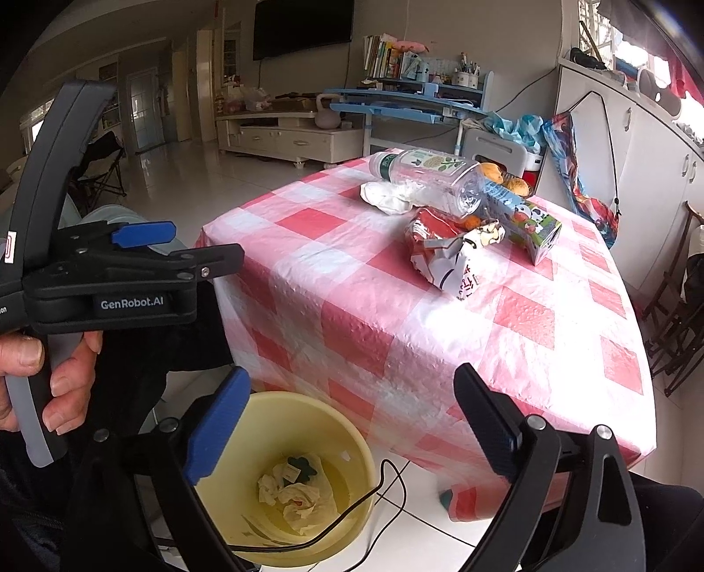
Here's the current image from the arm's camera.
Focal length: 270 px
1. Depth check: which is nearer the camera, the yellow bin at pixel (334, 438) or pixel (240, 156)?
yellow bin at pixel (334, 438)
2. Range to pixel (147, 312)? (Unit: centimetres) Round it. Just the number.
9
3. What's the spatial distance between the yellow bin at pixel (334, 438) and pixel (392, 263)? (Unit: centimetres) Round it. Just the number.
26
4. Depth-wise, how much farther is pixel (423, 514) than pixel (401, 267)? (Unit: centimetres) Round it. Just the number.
16
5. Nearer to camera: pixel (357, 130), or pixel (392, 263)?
pixel (392, 263)
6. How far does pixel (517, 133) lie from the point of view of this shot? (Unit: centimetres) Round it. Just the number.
91
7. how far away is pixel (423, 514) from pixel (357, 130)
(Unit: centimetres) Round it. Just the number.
186
